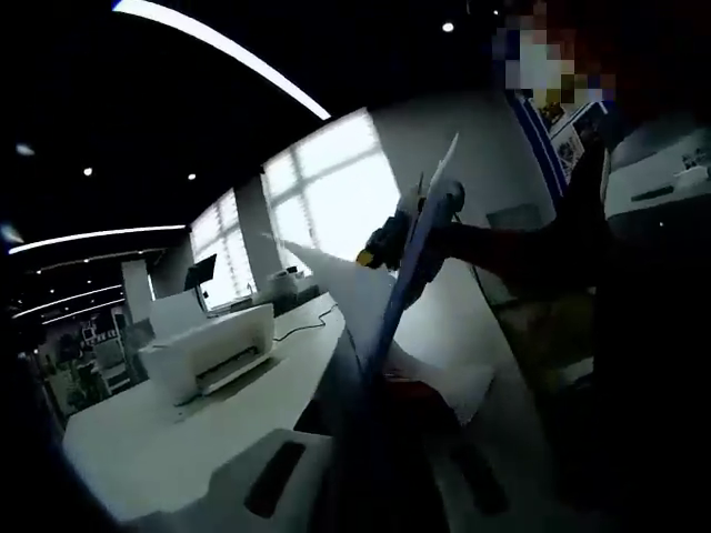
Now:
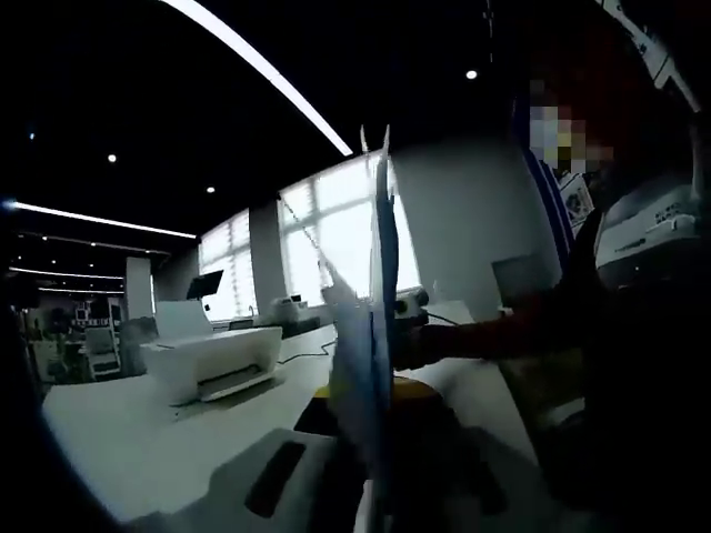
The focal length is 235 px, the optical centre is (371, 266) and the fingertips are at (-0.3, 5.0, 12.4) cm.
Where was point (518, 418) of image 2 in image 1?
[523, 392]
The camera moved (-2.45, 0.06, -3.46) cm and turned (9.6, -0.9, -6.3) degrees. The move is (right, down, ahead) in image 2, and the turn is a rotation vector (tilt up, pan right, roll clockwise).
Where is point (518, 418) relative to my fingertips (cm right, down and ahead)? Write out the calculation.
Same point in image 1: (523, 392)
Lens distortion: too large to triangulate
Depth ≈ 20.1 cm
Right of the camera ≈ 18.1 cm
Down from the camera ≈ 18.8 cm
Offset = (right, down, depth) - fingertips = (18.1, 18.8, 20.1) - (-0.3, 5.0, 12.4) = (18.4, 13.8, 7.7) cm
Between the fingers? no
